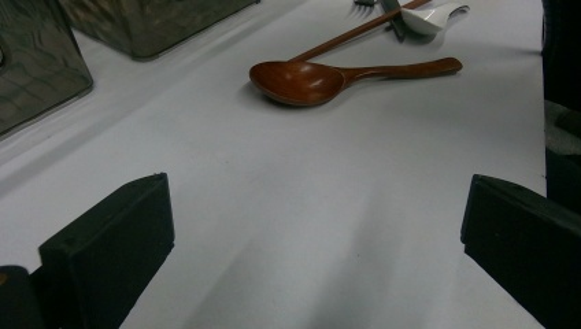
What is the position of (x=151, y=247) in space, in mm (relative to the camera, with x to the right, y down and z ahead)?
(-36, 22, 78)

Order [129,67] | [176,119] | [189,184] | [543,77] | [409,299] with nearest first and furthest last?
[409,299] → [189,184] → [176,119] → [129,67] → [543,77]

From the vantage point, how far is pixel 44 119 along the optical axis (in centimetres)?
16.3

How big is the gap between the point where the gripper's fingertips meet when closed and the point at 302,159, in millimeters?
57

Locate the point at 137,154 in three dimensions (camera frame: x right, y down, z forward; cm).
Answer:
(-8.1, -0.6, 15.7)

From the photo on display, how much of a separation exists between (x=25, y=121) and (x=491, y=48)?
0.374 meters

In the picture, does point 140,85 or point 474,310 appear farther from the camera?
point 140,85

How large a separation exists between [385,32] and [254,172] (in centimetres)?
20.9

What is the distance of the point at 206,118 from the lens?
180 millimetres

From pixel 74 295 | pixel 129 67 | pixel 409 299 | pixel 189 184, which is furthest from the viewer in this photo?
pixel 129 67

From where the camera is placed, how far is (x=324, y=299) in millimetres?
125

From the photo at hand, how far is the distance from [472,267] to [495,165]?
80 millimetres

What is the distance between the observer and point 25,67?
0.472 ft

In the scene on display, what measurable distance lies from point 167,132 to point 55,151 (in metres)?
0.055

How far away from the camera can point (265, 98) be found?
0.652 feet

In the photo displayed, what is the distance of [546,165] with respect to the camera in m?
0.194

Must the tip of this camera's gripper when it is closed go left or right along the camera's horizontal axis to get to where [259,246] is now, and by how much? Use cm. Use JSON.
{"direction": "left", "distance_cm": 2.4}

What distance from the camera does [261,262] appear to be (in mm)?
131

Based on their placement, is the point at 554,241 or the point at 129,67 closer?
the point at 554,241

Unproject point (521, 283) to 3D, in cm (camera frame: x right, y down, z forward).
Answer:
(5.1, 2.6, 6.5)

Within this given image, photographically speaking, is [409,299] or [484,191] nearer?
[484,191]

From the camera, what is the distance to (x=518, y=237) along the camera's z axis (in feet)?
0.211

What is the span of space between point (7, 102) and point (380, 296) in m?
0.198

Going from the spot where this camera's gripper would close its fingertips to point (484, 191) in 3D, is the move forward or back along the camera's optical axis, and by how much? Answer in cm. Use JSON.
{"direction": "back", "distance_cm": 4.2}

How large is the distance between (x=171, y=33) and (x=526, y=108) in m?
0.275

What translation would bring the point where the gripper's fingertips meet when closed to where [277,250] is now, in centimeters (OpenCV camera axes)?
(-1.6, 3.1, 2.2)

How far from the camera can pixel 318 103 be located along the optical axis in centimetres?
19.0
